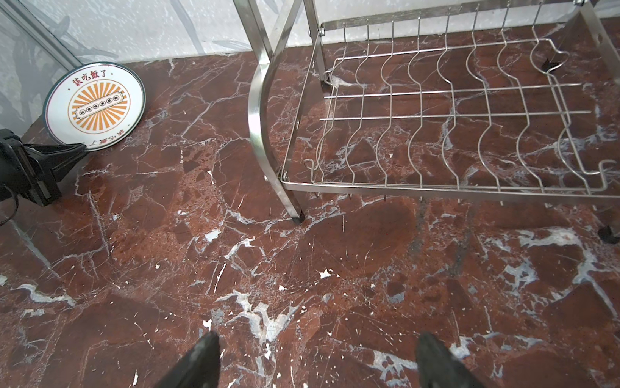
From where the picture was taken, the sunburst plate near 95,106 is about 51 centimeters away.
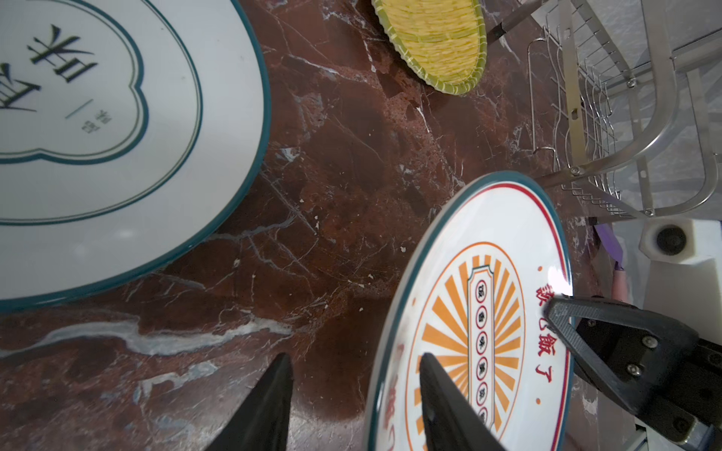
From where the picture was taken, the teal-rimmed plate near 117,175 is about 13 centimeters away.
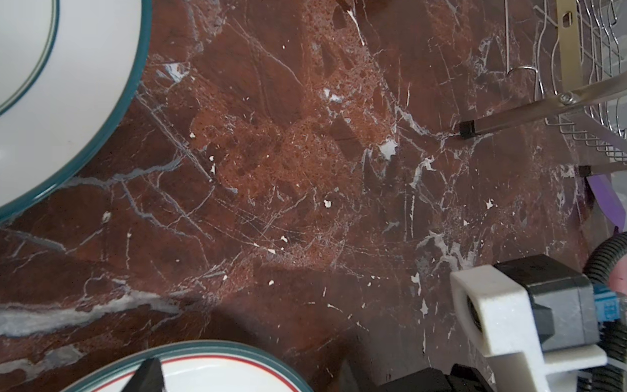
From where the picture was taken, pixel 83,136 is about 12 centimeters away.
